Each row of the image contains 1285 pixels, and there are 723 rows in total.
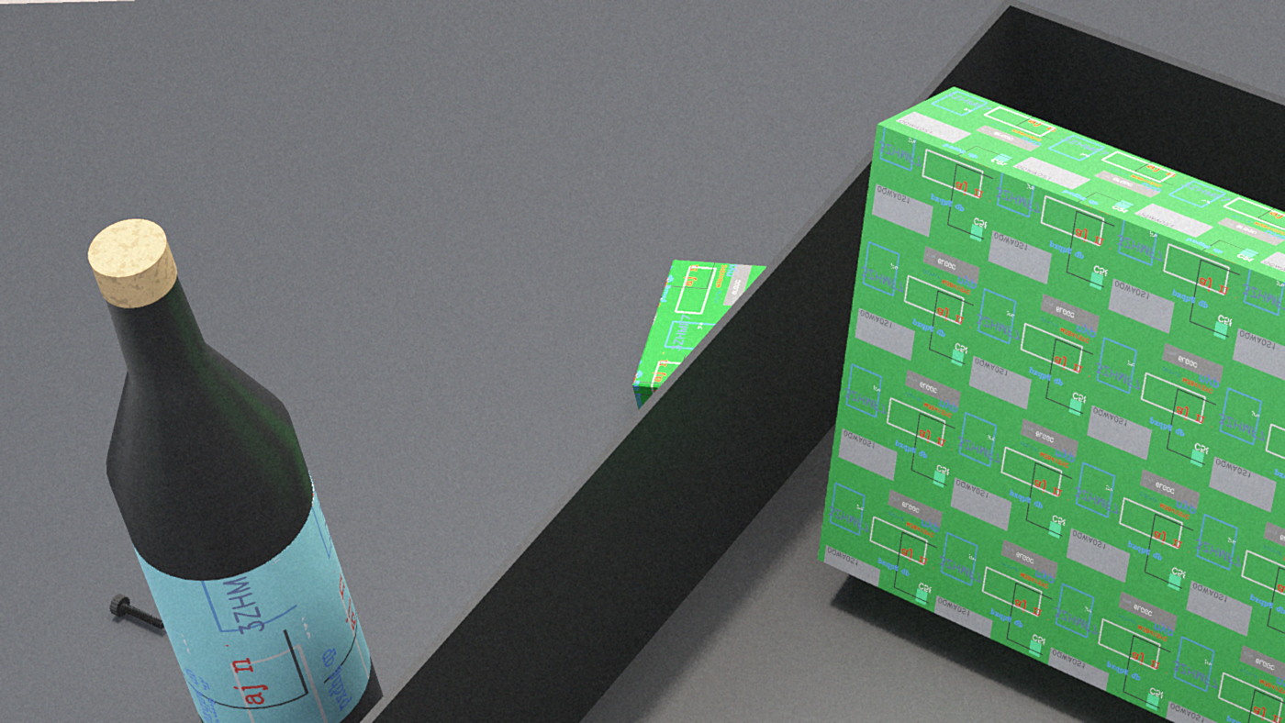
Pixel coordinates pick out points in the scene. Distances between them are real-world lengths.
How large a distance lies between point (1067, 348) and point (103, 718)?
460 millimetres

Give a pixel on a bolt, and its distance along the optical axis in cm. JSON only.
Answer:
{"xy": [125, 606], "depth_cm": 184.2}

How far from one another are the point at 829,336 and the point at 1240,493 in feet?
0.828

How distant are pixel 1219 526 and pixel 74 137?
688 mm

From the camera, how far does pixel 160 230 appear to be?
5.153 feet

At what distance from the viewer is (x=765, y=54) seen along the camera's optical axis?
2.026 m

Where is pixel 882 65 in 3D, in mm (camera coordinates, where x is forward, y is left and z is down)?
(2008, -115, -142)

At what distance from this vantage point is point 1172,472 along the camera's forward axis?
164.1cm

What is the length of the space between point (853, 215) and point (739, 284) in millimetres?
105

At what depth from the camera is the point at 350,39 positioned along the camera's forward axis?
2.082 metres

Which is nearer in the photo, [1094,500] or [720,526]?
[1094,500]

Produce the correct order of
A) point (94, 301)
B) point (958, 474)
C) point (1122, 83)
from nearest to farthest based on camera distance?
1. point (958, 474)
2. point (1122, 83)
3. point (94, 301)

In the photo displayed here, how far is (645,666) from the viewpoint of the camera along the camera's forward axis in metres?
1.774

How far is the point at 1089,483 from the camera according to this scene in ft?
5.473

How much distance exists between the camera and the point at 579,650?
5.700ft

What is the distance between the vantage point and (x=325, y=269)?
1.975 metres

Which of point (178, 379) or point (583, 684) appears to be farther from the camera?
point (583, 684)

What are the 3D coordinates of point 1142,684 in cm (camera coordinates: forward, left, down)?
(168.4, -20.2, 13.0)
